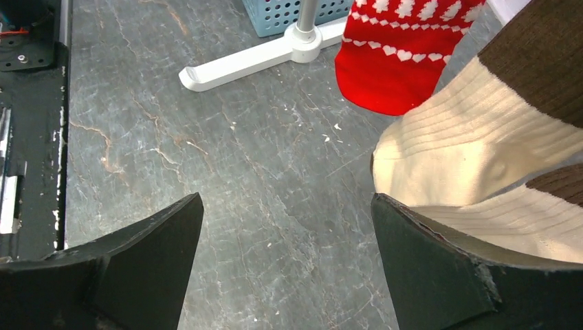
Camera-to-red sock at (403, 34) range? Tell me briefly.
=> Approximately 8.1 inches.
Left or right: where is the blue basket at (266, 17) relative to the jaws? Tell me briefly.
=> I'm going with left.
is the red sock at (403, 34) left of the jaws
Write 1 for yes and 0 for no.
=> 0
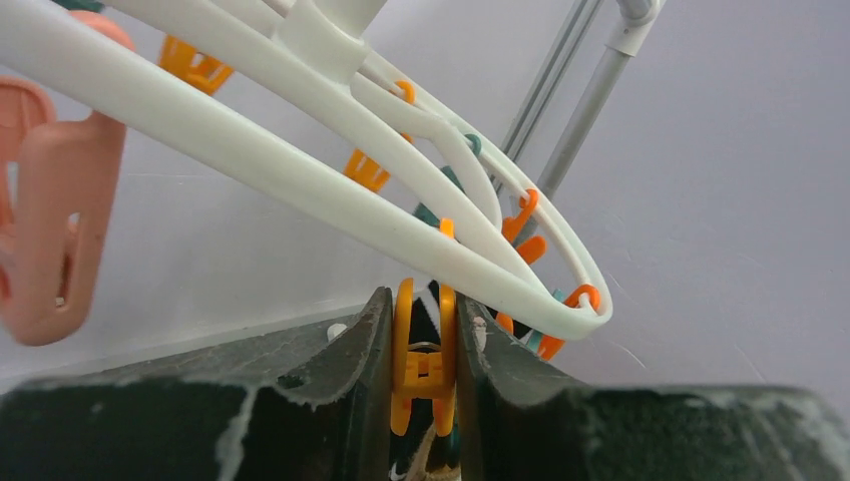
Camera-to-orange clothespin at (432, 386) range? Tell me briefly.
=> Approximately 4.7 inches.
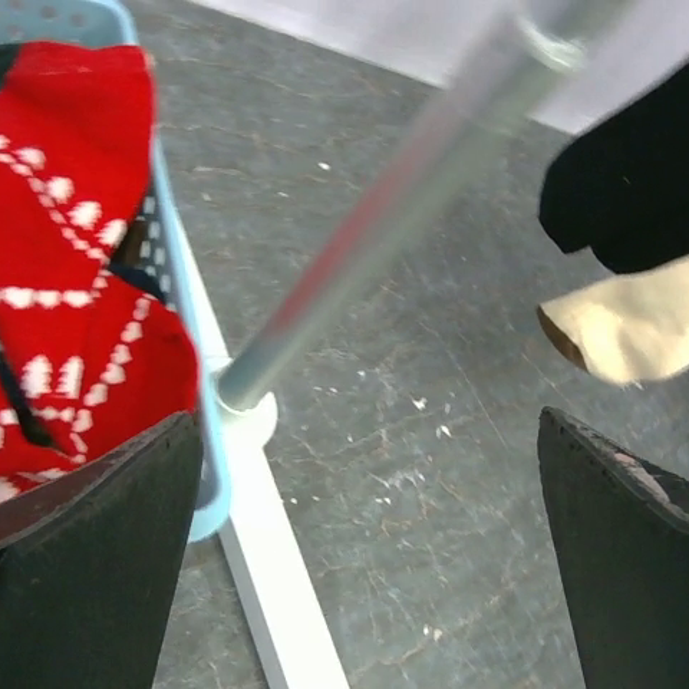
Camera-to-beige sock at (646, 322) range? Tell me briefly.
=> Approximately 14.0 inches.
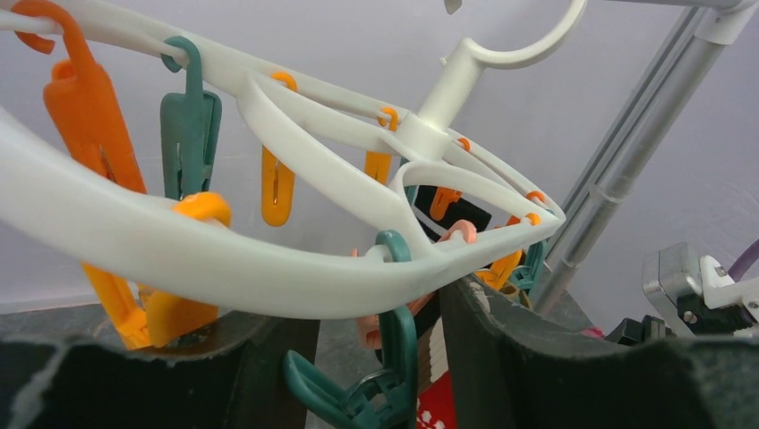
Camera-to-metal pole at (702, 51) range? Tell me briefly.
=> Approximately 10.9 inches.
